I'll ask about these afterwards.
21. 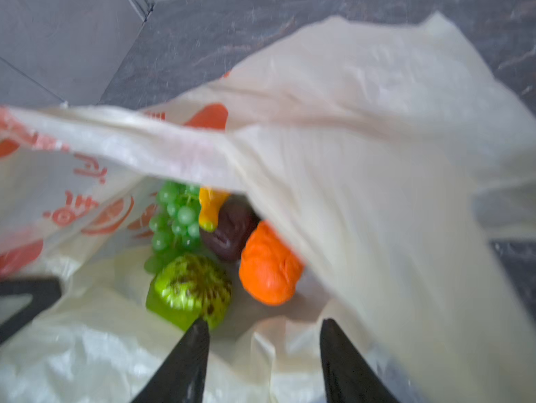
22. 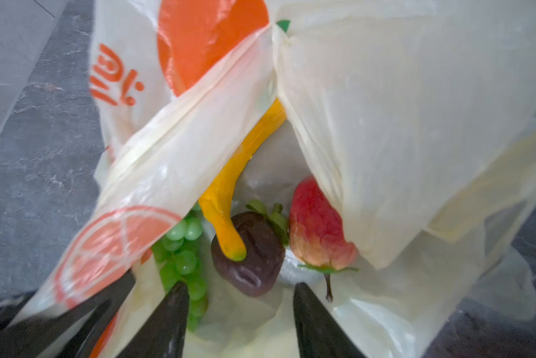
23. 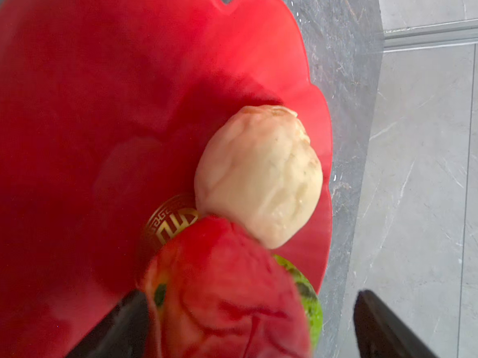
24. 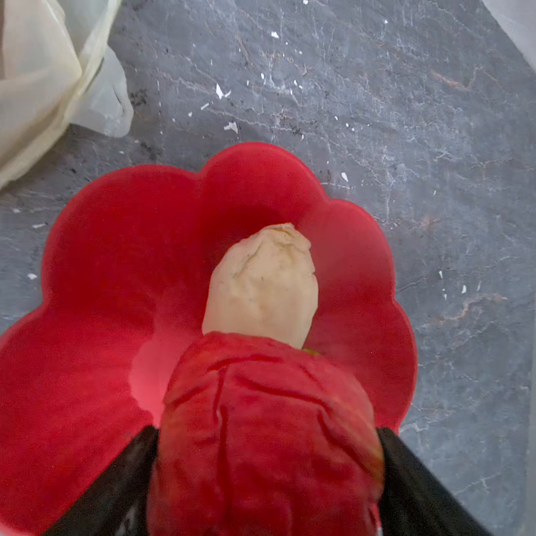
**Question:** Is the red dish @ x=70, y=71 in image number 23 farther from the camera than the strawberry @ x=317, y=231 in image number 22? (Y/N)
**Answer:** N

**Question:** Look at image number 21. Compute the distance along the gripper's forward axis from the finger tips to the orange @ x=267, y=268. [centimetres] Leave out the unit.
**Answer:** 7.5

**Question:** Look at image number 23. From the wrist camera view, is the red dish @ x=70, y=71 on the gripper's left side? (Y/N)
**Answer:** Y

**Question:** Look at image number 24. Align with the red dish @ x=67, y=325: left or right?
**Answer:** left

